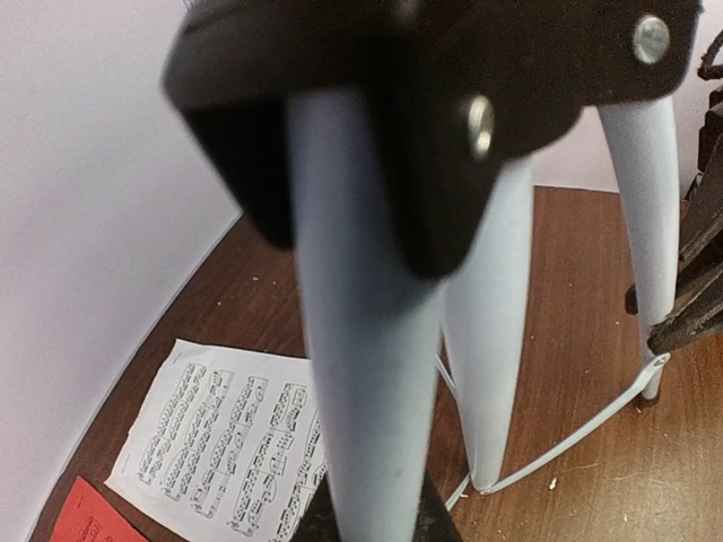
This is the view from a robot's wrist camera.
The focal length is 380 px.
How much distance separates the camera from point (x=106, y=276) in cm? 44 cm
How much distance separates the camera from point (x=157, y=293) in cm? 52 cm
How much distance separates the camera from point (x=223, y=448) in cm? 33 cm
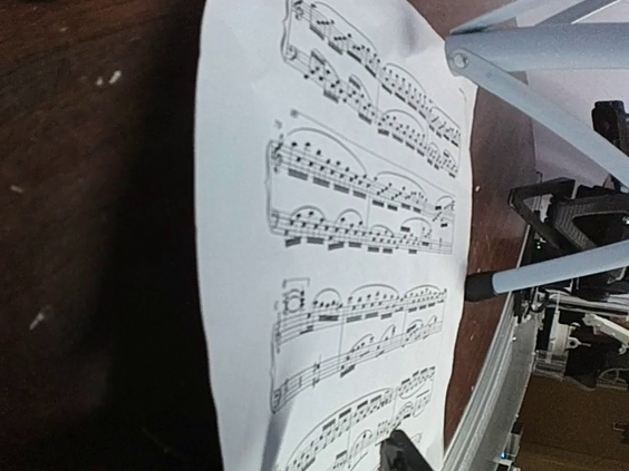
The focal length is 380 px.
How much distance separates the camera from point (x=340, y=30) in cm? 12 cm
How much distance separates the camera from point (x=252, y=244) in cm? 9 cm
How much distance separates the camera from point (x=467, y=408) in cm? 30 cm
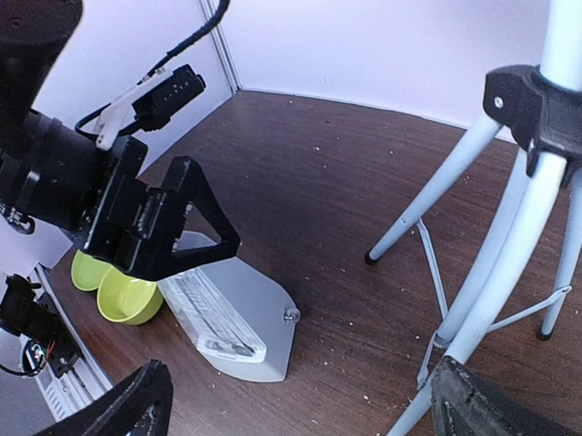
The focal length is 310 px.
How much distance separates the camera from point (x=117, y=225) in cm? 14 cm
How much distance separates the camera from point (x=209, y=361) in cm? 32 cm
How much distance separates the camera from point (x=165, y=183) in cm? 16 cm
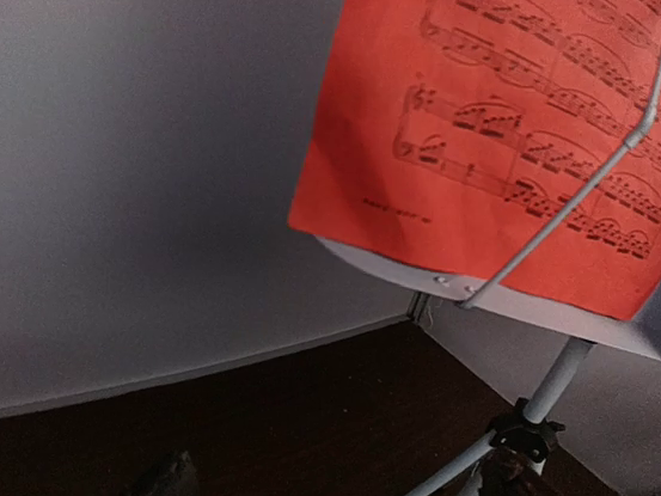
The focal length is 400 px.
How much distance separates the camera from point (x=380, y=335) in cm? 87 cm
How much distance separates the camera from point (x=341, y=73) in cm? 13 cm
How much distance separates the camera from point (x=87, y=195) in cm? 44 cm
